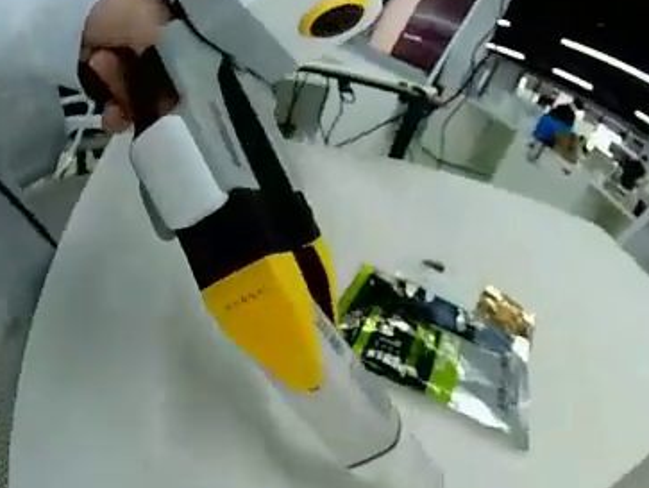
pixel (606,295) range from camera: 0.48 meters
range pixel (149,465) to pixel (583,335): 0.43 meters
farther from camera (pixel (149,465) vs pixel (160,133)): Pixel (149,465)
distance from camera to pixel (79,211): 0.28 meters
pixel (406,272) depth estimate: 0.33 meters
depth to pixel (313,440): 0.17 meters
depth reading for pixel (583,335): 0.35 meters
